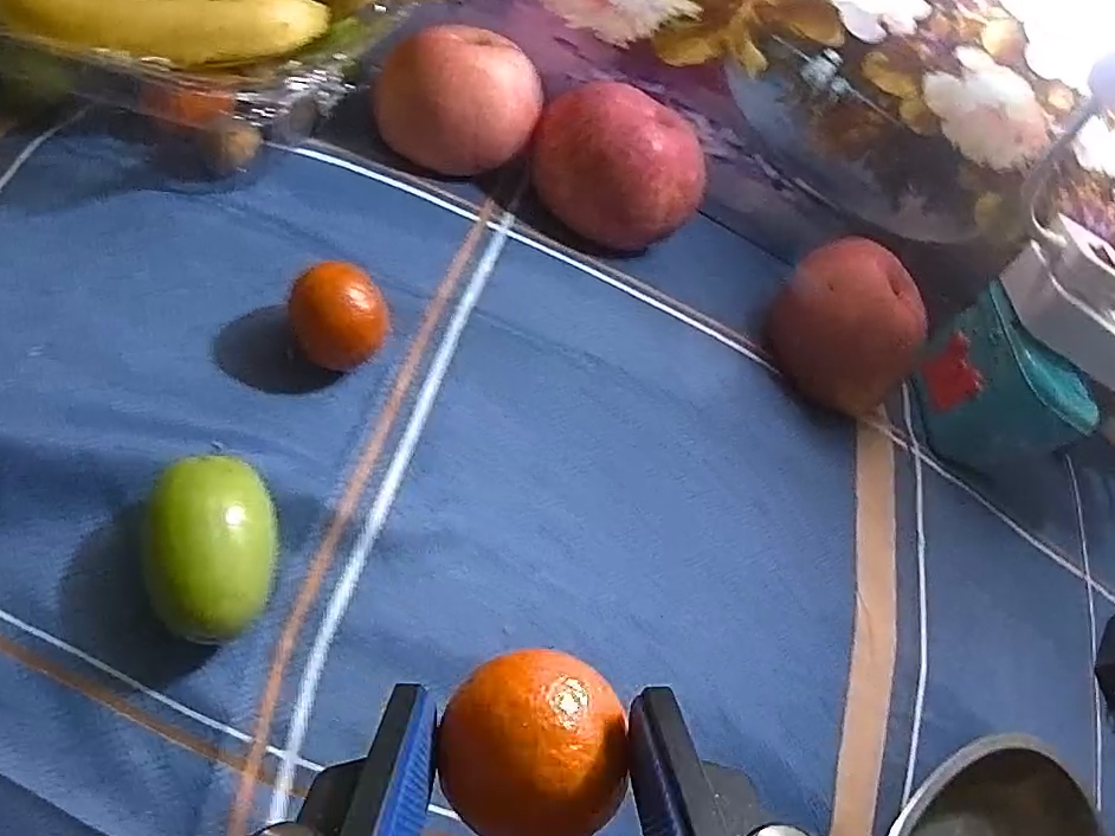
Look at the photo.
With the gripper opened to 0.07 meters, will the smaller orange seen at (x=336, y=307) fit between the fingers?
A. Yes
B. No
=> A
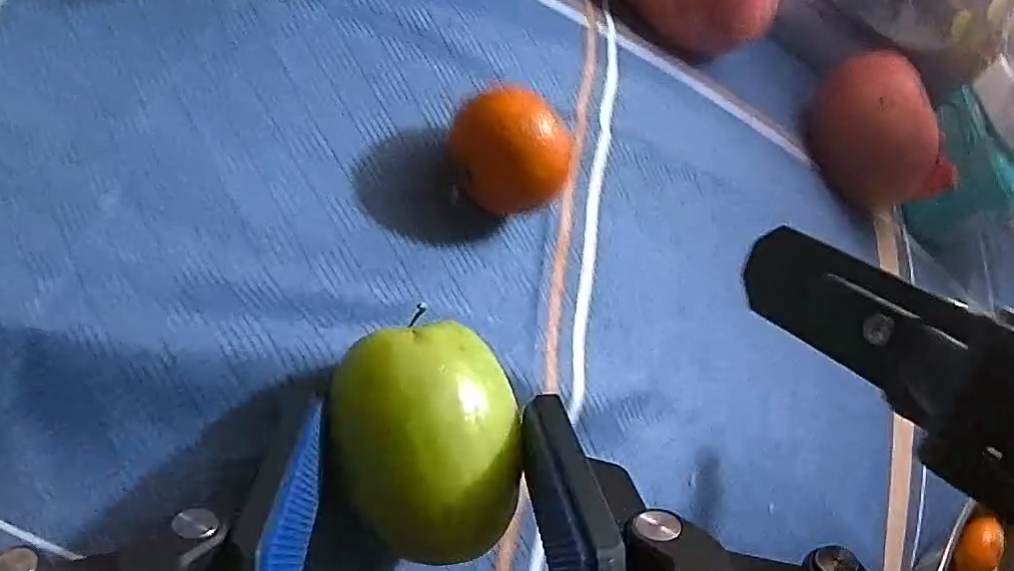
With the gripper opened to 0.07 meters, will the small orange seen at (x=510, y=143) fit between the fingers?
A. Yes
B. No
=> A
